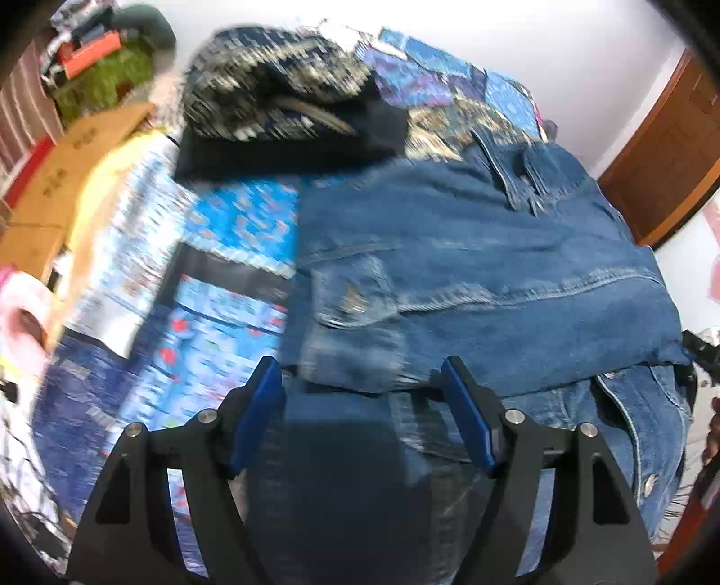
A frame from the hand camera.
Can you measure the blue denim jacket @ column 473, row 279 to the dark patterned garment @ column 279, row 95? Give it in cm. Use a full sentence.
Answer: In the real scene, the blue denim jacket @ column 473, row 279 and the dark patterned garment @ column 279, row 95 are separated by 23.7 cm, point to point.
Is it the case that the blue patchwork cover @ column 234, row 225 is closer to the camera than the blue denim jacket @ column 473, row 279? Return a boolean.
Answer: false
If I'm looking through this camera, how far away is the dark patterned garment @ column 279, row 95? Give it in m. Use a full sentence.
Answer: Looking through the camera, the dark patterned garment @ column 279, row 95 is about 0.205 m away.
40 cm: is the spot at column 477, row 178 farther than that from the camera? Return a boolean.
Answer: false
